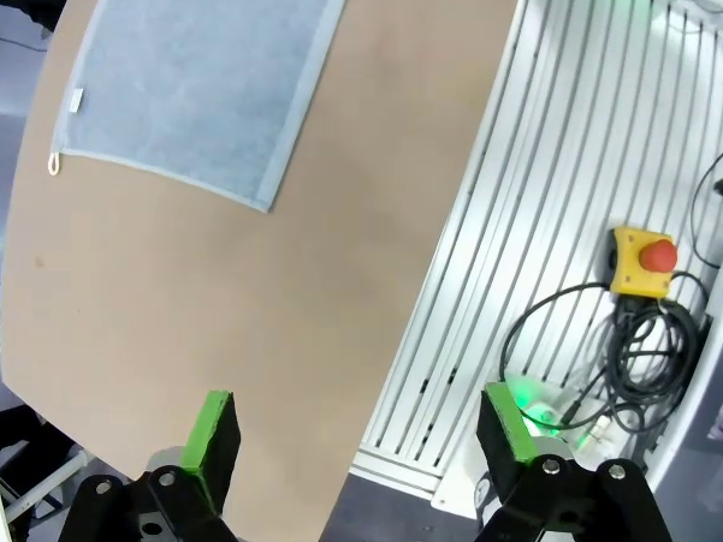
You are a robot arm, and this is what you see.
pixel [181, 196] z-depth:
447 mm.
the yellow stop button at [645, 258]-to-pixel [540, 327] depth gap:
106 mm.
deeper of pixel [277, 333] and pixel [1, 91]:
Pixel [1, 91].
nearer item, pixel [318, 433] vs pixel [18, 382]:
Pixel [318, 433].
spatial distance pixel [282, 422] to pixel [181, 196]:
275 mm.
